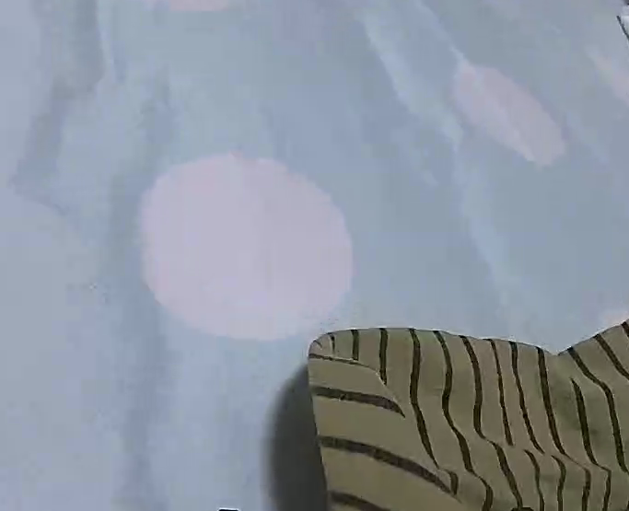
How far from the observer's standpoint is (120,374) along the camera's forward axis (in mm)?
160

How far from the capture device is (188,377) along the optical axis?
0.17 metres

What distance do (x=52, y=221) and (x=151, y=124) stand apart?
5.1 centimetres

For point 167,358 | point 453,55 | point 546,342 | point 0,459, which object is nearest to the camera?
point 0,459

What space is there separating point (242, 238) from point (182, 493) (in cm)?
7.9

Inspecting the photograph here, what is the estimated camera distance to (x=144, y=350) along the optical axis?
0.548 feet

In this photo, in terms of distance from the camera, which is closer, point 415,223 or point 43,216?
point 43,216

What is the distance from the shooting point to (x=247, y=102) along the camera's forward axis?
0.24m

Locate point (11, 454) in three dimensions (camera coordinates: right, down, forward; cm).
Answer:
(-6.8, 4.2, 13.8)

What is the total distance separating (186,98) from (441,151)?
0.340 feet

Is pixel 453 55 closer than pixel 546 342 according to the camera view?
No

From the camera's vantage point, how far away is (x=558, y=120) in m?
0.34

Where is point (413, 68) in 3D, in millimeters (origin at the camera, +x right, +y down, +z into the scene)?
(43, -85, 298)

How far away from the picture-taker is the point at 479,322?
0.22m

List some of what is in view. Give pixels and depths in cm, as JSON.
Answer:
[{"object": "striped garment", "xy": [467, 445], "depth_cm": 17.1}, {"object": "dotted bedspread", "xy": [8, 206], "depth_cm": 17.4}]

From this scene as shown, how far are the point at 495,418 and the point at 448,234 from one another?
0.08 m

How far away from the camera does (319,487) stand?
6.45 inches

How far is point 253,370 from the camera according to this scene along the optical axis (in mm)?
177
